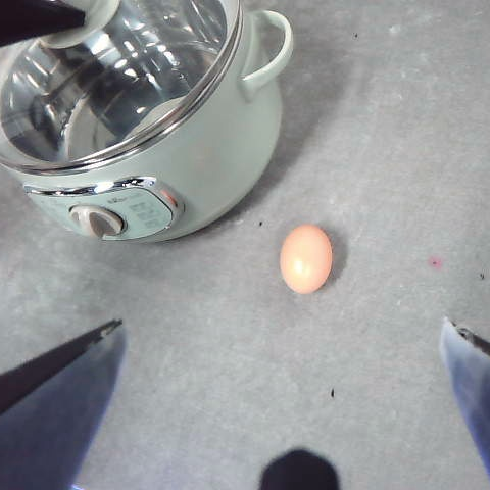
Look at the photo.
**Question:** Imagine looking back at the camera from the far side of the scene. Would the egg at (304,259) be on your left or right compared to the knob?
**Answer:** left

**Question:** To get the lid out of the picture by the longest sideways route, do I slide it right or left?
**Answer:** right

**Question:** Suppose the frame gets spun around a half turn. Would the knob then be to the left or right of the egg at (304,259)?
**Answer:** right

